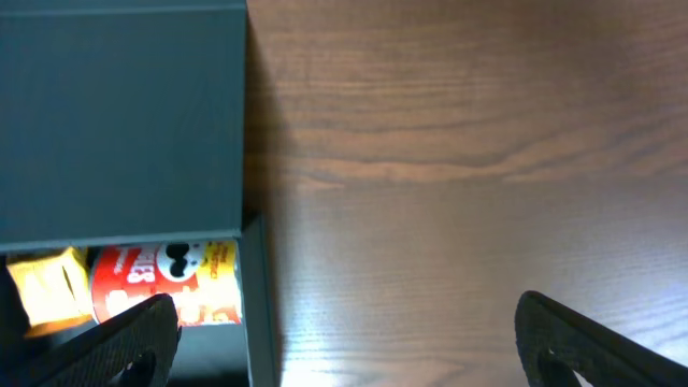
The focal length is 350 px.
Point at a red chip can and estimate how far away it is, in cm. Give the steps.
Position in the image: (187, 270)
Edge pixels: (90, 288), (236, 282)
Size in pixels = sqrt((236 - 90)^2 + (288 - 282)^2) = 146 px
Real size: about 9.6 cm
Depth = focal length * real size / size in pixels = 350 * 9.6 / 146 = 23.0 cm
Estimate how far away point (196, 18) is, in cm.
27.2
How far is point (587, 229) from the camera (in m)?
0.321
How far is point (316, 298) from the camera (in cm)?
31.3
